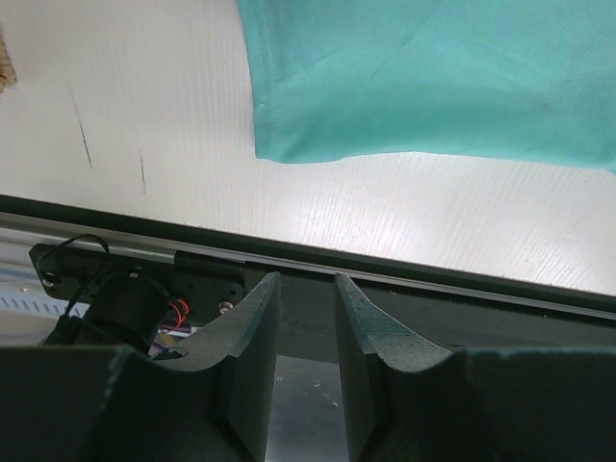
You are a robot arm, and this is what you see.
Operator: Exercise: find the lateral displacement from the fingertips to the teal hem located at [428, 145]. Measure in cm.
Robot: right 8.3
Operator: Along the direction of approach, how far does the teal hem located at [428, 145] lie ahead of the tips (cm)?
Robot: 13.0
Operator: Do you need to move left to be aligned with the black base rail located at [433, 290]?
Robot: No.
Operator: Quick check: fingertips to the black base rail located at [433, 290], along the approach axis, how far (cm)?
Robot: 10.3
